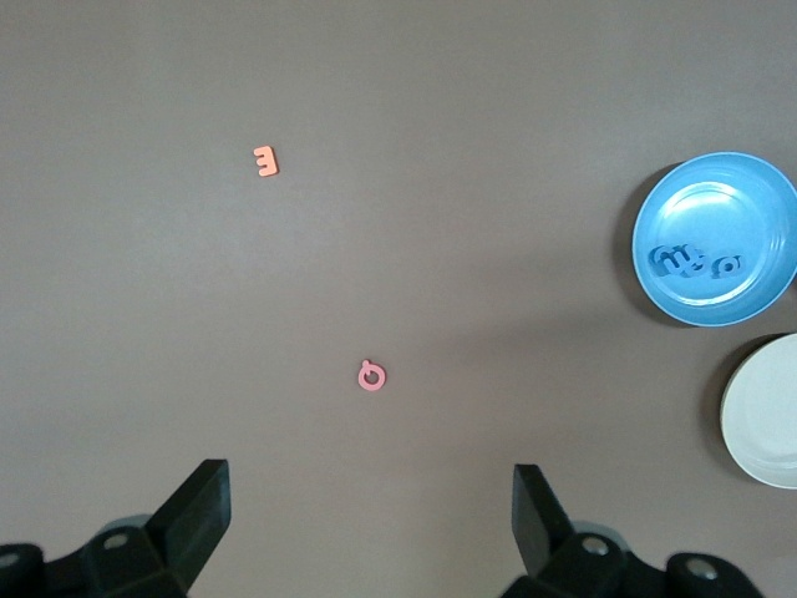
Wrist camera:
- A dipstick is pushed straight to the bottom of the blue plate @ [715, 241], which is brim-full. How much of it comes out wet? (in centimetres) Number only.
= 1.9
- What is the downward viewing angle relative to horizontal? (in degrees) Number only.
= 82
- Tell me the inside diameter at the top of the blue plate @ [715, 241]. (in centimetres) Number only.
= 19.0
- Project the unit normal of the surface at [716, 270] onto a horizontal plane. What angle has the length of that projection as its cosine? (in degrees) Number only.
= 88
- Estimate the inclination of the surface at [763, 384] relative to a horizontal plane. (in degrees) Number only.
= 5
